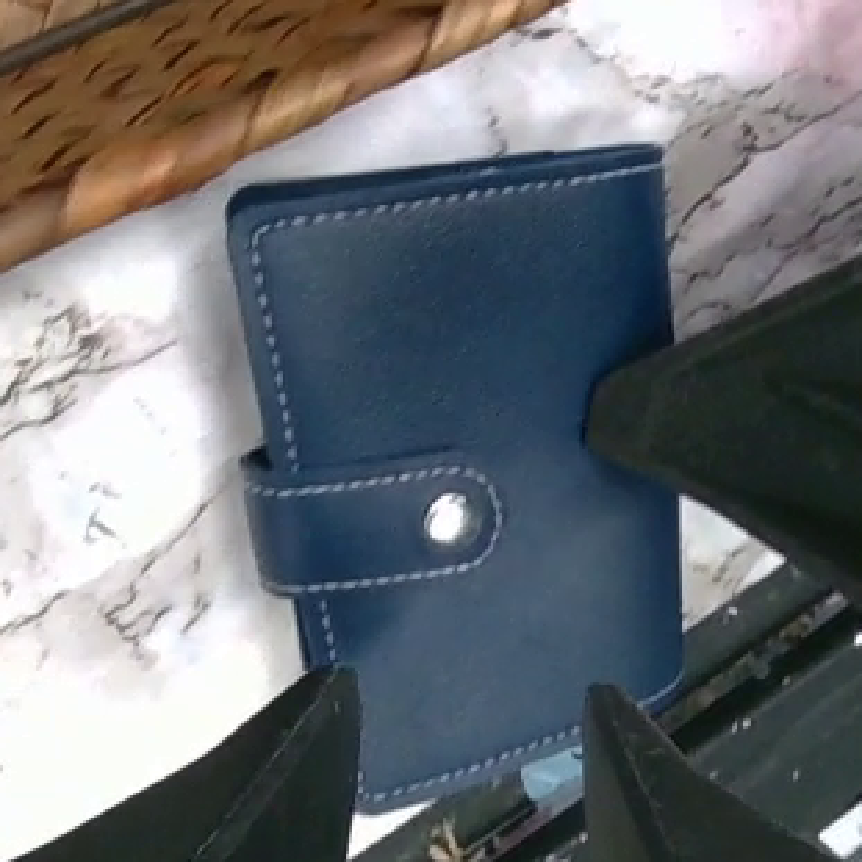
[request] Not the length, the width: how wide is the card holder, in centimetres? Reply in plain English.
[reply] Something like 6.5 centimetres.
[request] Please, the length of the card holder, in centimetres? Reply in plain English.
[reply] close to 10.6 centimetres
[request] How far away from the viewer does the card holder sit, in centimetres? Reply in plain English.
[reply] 17.3 centimetres or so.
